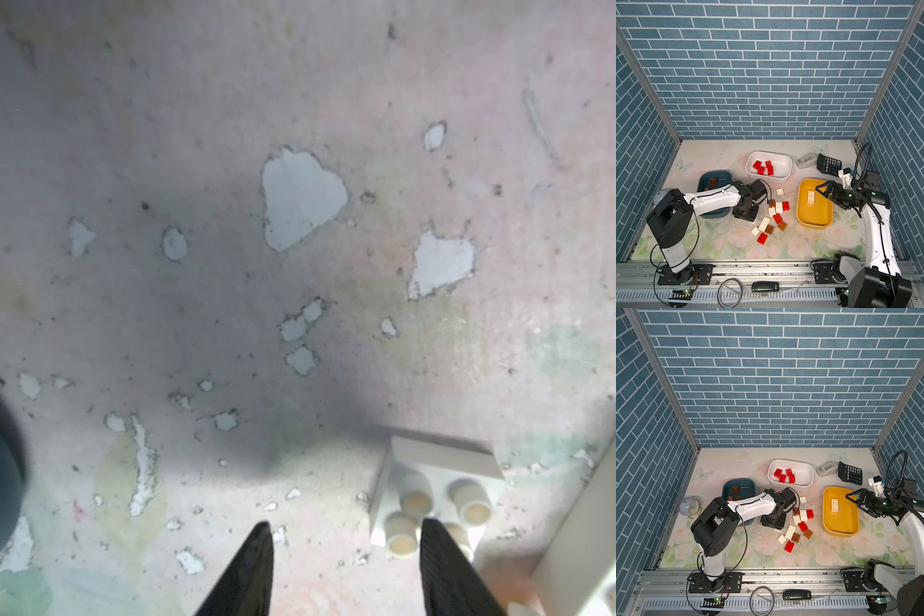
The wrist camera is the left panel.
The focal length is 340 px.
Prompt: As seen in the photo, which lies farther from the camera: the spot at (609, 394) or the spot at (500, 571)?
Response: spot at (500, 571)

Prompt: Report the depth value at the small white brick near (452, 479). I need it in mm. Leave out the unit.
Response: 88

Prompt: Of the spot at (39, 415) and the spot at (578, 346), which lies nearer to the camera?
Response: spot at (578, 346)

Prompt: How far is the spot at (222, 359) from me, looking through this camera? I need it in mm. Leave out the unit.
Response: 96

